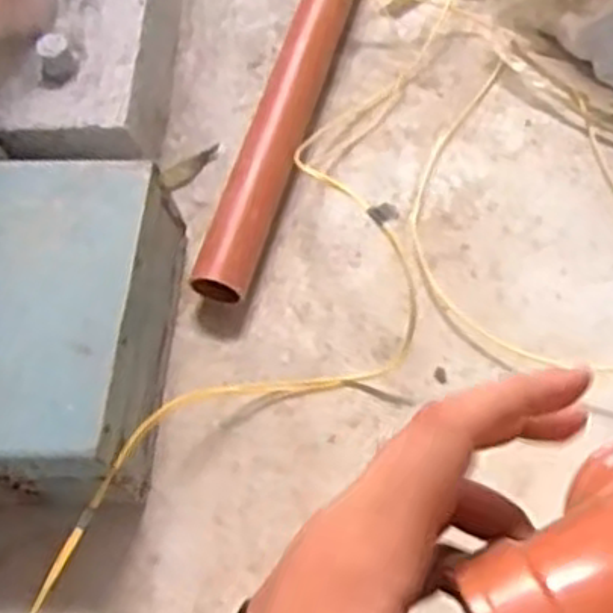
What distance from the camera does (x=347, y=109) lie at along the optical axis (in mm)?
1073

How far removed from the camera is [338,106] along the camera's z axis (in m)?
1.076

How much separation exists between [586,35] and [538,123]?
111 mm

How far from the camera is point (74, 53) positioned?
3.338 feet

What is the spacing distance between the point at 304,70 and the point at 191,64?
0.502ft

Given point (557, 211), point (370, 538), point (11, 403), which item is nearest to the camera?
point (370, 538)

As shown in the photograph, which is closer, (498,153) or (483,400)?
(483,400)

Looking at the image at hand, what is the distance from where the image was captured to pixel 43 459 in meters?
0.814

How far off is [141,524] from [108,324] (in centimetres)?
19.3

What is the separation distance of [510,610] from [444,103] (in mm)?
873

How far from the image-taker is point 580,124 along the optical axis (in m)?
1.015

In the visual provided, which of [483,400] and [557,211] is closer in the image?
[483,400]

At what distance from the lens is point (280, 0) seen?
1.185m

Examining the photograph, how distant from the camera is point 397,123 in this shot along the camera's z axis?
3.481 ft

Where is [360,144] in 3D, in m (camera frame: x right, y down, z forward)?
(0.062, -0.181, 1.052)

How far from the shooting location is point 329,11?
1.092 metres

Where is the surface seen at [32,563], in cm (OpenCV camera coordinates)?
(-24.6, 23.5, 91.6)

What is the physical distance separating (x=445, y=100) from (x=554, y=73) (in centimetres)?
12.8

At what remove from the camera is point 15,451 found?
81.8 cm

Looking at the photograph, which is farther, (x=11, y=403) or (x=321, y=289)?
(x=321, y=289)

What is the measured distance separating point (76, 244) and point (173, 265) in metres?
0.117

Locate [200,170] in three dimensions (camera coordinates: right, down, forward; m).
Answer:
(-0.113, -0.151, 1.068)

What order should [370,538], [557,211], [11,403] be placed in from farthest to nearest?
[557,211] > [11,403] > [370,538]
